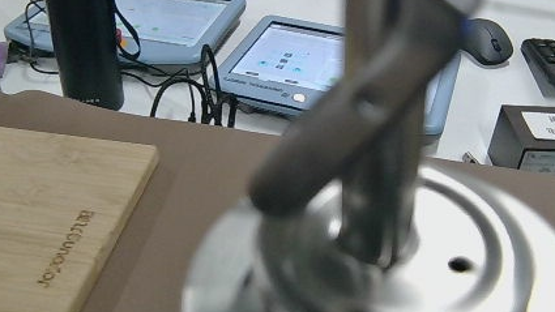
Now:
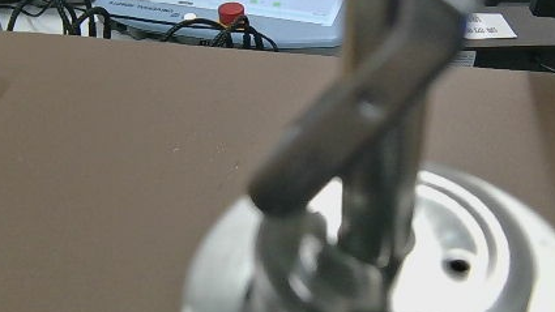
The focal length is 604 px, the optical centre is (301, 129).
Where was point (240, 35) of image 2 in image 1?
hidden
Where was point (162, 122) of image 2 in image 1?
hidden
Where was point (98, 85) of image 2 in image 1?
hidden
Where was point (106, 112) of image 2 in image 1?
hidden
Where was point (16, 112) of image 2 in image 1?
[188, 204]
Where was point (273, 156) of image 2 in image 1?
moved
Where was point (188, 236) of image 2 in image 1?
out of view
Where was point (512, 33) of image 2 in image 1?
out of view
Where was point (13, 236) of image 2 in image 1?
out of view
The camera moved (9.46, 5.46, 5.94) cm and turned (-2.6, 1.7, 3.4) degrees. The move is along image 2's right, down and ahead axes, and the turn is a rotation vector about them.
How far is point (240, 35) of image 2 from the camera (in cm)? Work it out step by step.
Match in image 1: hidden, so can't triangulate
Depth by eye ≈ 60.4 cm
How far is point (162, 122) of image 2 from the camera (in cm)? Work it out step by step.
Match in image 1: hidden, so can't triangulate
Depth by eye ≈ 40.8 cm
